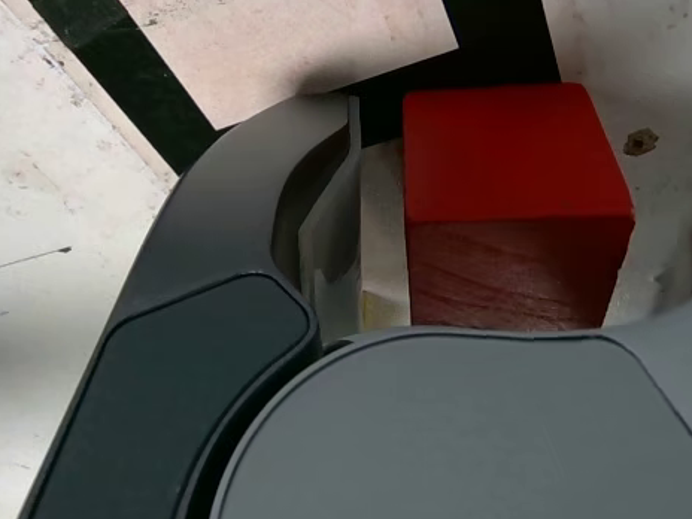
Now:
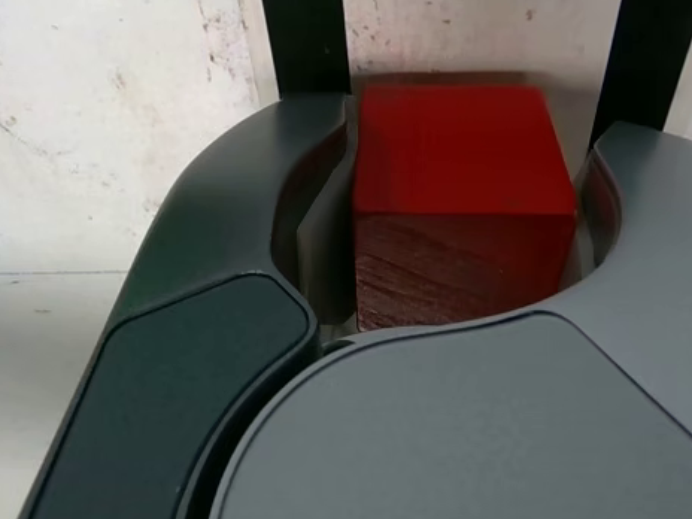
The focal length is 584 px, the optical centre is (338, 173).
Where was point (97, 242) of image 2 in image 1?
[2, 222]
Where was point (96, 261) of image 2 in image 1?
[15, 244]
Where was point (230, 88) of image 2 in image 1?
out of view
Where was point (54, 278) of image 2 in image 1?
out of view
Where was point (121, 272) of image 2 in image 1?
[44, 250]
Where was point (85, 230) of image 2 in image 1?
out of view
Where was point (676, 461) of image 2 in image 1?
on the gripper
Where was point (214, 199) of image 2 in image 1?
on the gripper
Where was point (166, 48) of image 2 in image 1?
out of view
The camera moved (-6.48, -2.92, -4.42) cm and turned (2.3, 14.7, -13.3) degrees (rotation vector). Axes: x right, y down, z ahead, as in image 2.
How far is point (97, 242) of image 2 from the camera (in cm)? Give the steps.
In image 1: (2, 222)
Lens distortion: small
With the camera's turn undone = (2, 222) rotated by (-2.3, -14.7, 13.3) degrees = (-244, 143)
Parallax in x = -244 - 97 = -341 px
Pixels from centre = -244 - 338 = -582 px
Depth = (focal length · move right - pixels from centre · move ahead) / parallax = (584 · (-6.48) - (-582) · (-4.42)) / (-341) = (-3784.32 - 2572.44) / (-341) = -6356.76 / (-341) = 18.6 cm
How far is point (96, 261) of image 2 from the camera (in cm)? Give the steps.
In image 1: (15, 244)
Lens distortion: small
With the camera's turn undone = (15, 244) rotated by (-2.3, -14.7, 13.3) degrees = (-233, 173)
Parallax in x = -233 - 96 = -329 px
Pixels from centre = -233 - 338 = -571 px
Depth = (focal length · move right - pixels from centre · move ahead) / parallax = (584 · (-6.48) - (-571) · (-4.42)) / (-329) = (-3784.32 - 2523.82) / (-329) = -6308.14 / (-329) = 19.2 cm
